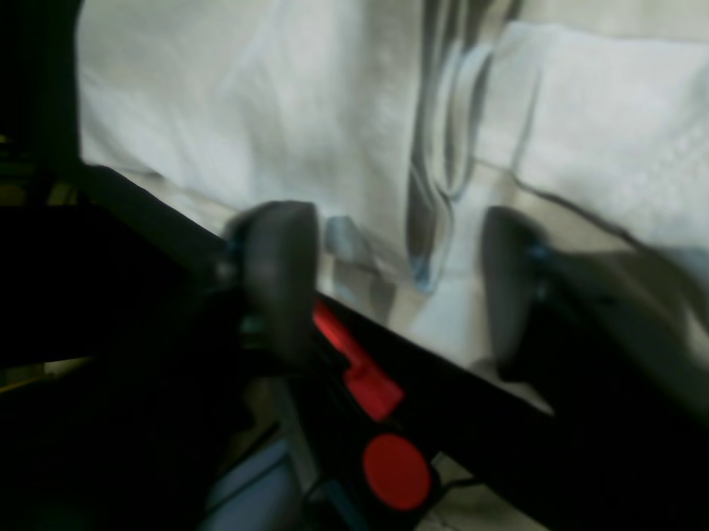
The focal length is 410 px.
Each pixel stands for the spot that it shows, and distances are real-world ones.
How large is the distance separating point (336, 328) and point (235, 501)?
3.97 inches

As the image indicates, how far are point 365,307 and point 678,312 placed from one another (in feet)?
0.282

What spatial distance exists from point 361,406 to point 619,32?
0.124 m

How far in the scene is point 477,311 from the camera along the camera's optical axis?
10.7 cm

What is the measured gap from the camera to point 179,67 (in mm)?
165

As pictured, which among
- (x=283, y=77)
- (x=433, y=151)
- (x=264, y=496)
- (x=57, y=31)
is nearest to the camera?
(x=433, y=151)

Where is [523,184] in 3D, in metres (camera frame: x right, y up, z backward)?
(0.040, 0.019, -0.091)

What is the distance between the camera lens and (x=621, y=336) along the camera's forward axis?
0.198 ft

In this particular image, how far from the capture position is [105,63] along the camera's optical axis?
0.612ft

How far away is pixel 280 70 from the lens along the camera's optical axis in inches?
5.21

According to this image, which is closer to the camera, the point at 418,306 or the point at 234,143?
the point at 418,306

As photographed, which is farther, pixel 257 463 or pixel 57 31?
pixel 57 31

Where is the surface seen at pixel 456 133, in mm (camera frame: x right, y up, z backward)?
(27, 35, -104)

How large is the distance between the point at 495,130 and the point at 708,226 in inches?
2.04

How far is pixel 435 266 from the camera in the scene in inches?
4.35

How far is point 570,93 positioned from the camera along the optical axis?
0.090 metres

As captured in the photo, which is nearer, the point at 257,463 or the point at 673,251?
the point at 673,251

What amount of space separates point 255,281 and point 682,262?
8.6cm

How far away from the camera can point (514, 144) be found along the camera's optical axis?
0.097 meters

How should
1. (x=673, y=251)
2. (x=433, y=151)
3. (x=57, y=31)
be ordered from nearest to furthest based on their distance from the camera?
(x=673, y=251)
(x=433, y=151)
(x=57, y=31)

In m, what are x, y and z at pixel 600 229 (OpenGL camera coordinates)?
(0.053, 0.008, -0.083)

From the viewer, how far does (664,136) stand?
8.0 centimetres
